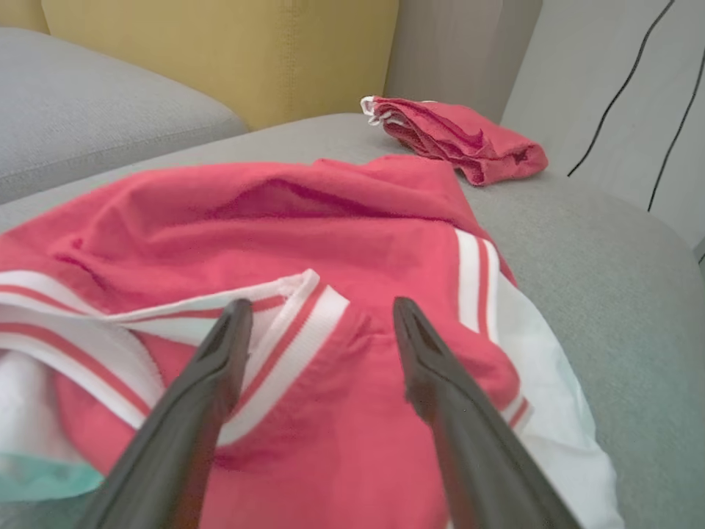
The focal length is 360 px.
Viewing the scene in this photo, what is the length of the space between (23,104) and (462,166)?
56.2 centimetres

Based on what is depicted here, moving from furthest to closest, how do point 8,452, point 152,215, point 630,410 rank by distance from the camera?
point 630,410 → point 152,215 → point 8,452

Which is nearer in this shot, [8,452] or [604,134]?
[8,452]

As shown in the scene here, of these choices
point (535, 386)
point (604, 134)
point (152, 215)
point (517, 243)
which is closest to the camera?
point (152, 215)

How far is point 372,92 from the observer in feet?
2.495

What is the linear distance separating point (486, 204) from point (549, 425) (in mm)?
231

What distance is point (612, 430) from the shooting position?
18.2cm

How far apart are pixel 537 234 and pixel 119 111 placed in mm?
543

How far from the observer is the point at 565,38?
809 millimetres

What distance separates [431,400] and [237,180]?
0.089 metres

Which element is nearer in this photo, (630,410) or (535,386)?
(535,386)

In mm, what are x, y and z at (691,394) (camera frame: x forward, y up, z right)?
(217, -77, 201)

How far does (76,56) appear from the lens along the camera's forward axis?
674 millimetres

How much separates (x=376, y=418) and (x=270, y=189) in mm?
83

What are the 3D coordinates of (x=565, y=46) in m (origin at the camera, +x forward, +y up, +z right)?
(0.815, 0.471, 0.459)

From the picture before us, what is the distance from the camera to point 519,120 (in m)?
0.928

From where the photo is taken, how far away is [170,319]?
102mm

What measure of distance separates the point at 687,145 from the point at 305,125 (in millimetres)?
768

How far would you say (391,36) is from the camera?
724mm

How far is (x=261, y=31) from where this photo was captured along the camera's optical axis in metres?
0.565

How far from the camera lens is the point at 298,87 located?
0.609m

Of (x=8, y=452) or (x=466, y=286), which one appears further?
(x=466, y=286)

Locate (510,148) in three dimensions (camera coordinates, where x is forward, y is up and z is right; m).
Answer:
(0.382, 0.118, 0.159)
